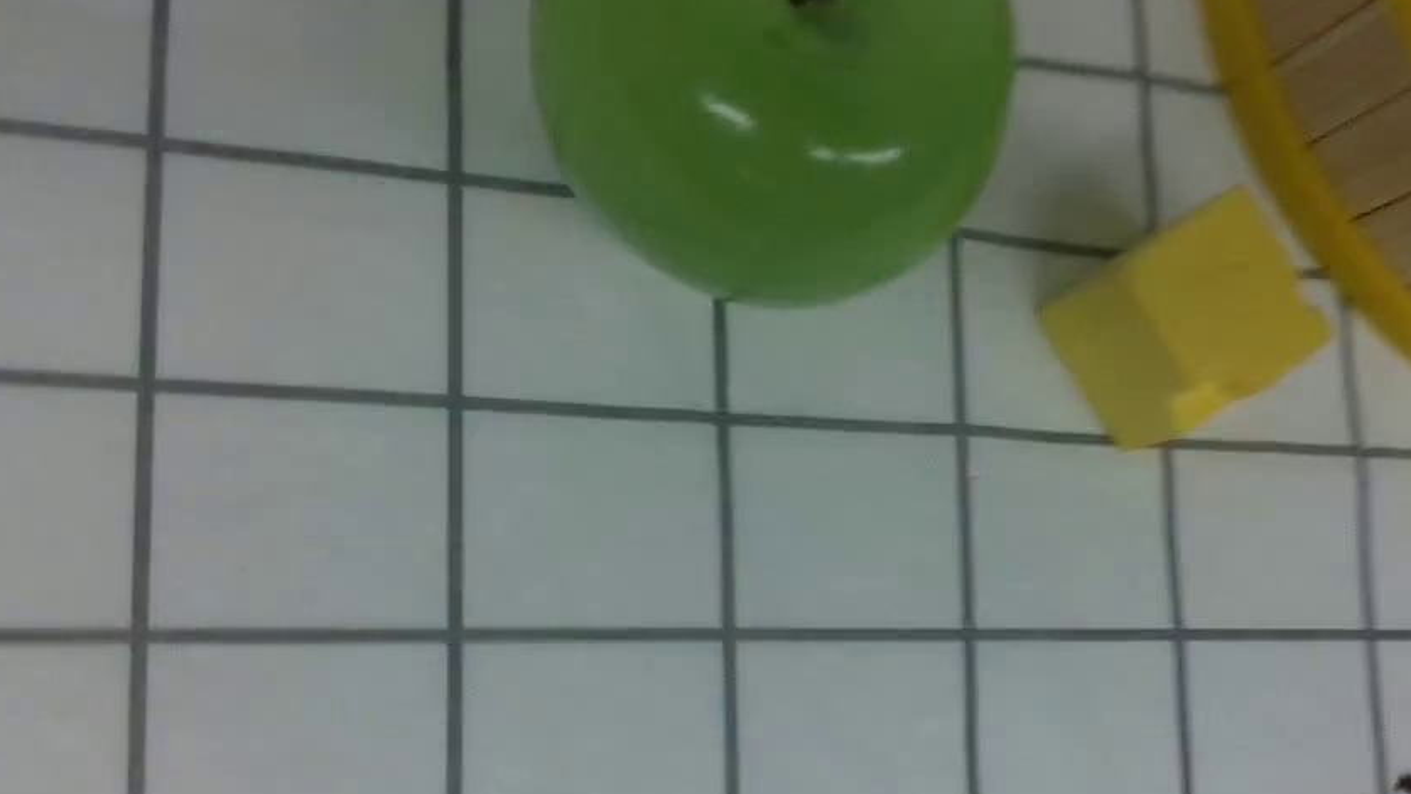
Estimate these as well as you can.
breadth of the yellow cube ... 46 millimeters
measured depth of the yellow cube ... 283 millimeters
